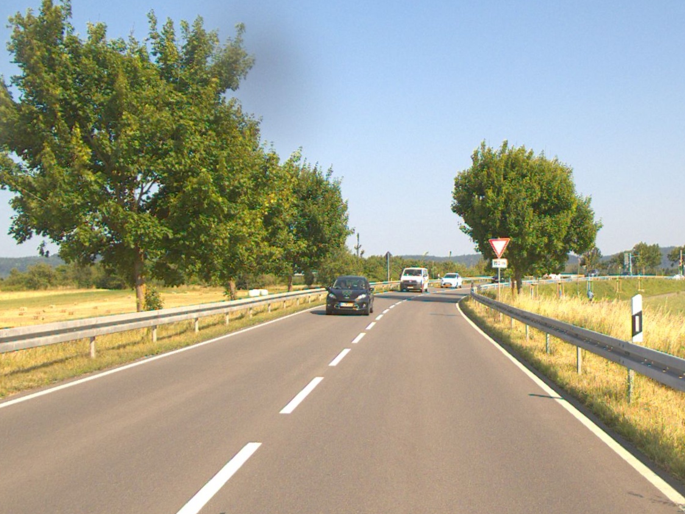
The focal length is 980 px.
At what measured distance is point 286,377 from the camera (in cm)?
1473

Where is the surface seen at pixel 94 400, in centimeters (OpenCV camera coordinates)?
(-296, 165, 1216)

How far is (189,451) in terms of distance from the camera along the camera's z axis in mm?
8629

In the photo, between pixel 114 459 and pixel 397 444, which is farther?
pixel 397 444

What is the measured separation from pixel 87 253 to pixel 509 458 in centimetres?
2715

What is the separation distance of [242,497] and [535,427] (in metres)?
4.12

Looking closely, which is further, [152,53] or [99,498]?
[152,53]

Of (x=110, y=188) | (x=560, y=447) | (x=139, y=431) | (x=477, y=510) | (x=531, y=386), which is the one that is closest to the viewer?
(x=477, y=510)

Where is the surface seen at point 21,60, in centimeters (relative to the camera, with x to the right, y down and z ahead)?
(-970, -568, 3115)

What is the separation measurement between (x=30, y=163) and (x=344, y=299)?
12.3 metres

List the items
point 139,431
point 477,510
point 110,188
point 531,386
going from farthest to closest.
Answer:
point 110,188, point 531,386, point 139,431, point 477,510

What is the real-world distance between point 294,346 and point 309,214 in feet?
128

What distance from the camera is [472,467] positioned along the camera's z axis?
7771 millimetres

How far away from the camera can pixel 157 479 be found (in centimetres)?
748

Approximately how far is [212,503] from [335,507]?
83 centimetres

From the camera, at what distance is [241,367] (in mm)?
16305

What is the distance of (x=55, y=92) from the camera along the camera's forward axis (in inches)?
1123

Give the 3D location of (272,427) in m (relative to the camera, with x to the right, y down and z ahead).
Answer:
(-0.71, 1.63, 10.01)

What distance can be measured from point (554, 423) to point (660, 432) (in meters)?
1.51

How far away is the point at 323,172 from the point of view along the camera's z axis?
199 feet

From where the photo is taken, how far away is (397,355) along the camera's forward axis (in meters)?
18.8

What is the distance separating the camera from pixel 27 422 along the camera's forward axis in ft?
34.3

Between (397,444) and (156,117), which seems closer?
(397,444)
